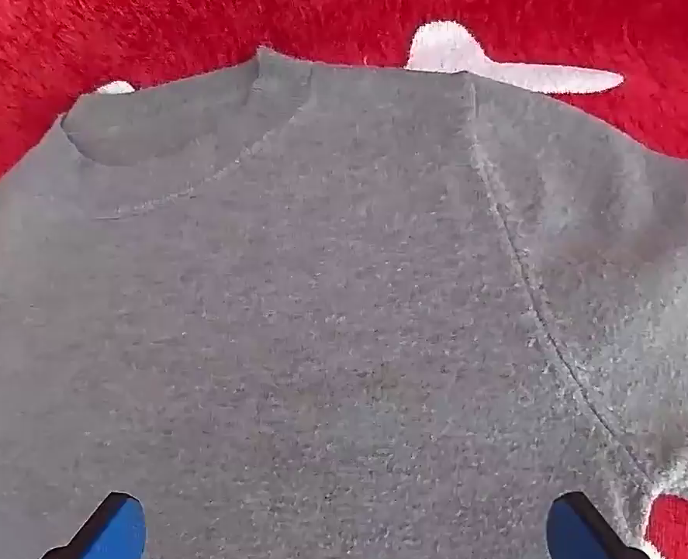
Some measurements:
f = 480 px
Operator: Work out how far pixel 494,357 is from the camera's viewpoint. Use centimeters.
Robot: Close to 16.9 centimeters.
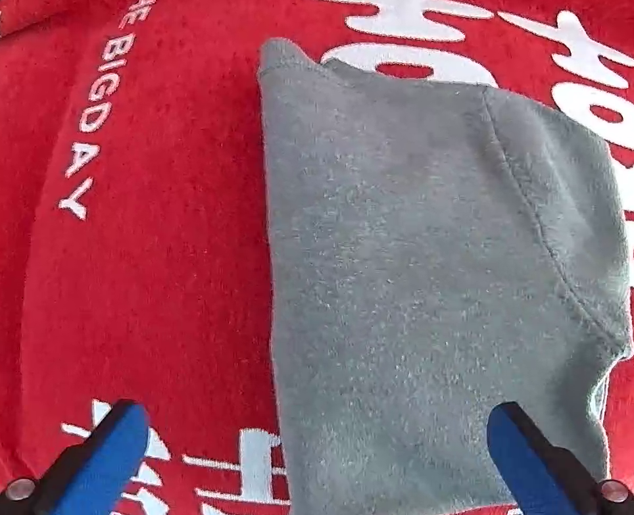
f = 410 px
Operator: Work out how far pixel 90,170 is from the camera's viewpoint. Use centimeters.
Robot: Close to 27.9 centimeters.
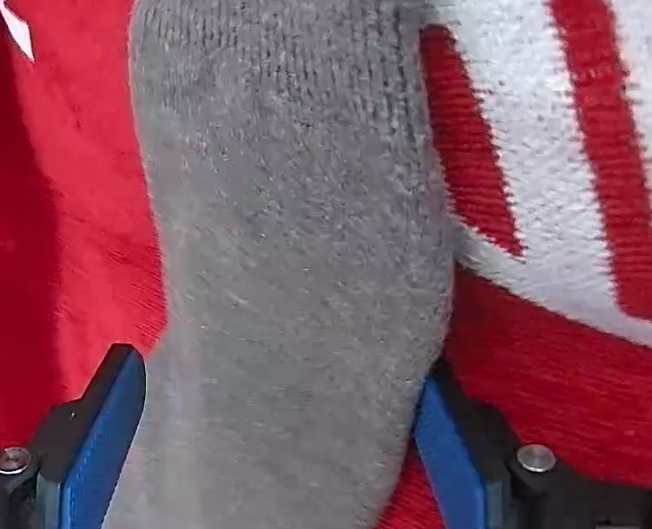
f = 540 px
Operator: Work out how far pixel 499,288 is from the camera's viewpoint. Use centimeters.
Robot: Close to 11.0 centimeters.
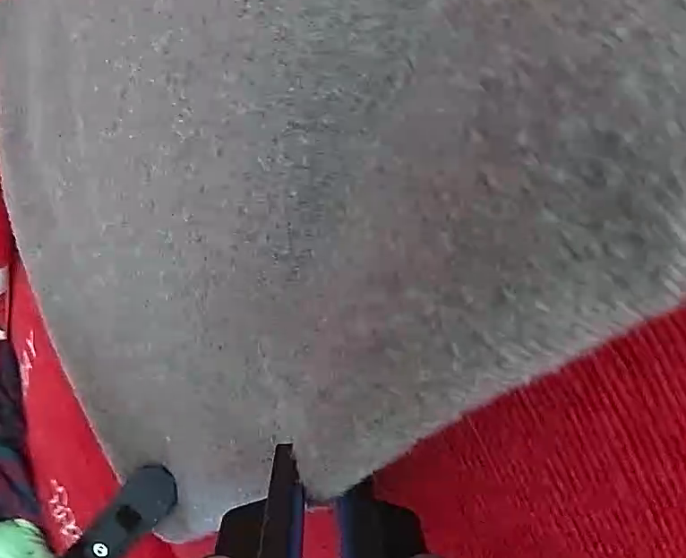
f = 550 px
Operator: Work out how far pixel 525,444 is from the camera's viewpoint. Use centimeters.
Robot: Close to 9.7 centimeters.
